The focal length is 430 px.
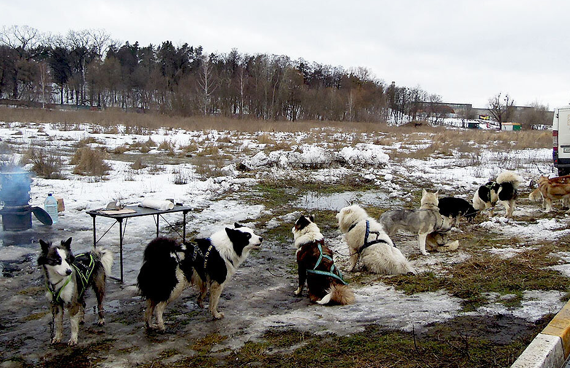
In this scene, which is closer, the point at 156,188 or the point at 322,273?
the point at 322,273

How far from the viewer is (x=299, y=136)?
117 ft

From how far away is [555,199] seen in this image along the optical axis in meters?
10.3

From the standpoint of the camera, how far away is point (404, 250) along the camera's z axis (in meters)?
7.72

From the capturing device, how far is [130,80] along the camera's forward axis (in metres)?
69.5

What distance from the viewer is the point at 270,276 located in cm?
645

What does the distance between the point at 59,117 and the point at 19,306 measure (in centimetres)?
3613

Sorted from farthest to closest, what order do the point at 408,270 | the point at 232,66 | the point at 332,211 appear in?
the point at 232,66 → the point at 332,211 → the point at 408,270

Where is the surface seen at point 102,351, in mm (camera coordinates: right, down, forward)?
(-1710, 1561, 4029)

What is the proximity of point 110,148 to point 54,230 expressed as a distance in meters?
15.4

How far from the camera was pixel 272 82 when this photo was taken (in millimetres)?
66014

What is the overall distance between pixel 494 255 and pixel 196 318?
486cm

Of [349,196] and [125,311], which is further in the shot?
[349,196]

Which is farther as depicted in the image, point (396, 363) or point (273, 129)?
point (273, 129)

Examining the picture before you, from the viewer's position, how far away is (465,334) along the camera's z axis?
412 centimetres

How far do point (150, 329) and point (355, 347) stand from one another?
211 cm

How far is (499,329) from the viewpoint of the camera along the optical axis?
13.9 feet

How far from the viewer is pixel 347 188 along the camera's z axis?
46.8ft

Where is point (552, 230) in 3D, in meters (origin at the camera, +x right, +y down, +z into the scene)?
(5.32, 0.93, 8.68)

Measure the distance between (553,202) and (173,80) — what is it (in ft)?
213

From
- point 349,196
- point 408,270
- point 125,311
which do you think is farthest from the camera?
point 349,196

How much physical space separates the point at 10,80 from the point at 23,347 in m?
74.4

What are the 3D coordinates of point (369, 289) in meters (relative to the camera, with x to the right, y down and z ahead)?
(1.12, 1.39, 5.72)
